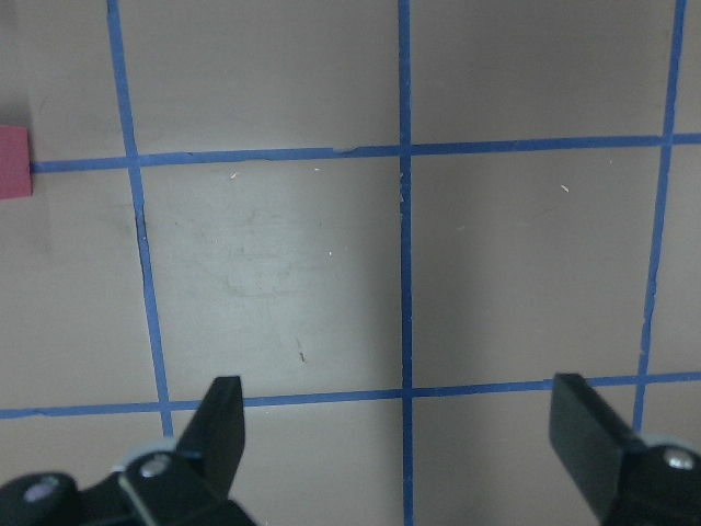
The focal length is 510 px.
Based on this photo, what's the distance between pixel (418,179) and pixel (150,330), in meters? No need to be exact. 0.29 meters.
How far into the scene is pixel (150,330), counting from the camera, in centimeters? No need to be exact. 49 centimeters.
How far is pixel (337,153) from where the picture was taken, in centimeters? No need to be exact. 46 centimeters.
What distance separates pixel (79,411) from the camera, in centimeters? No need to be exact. 50 centimeters.
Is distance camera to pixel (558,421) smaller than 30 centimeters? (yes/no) Yes.
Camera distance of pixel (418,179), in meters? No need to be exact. 0.47 meters.
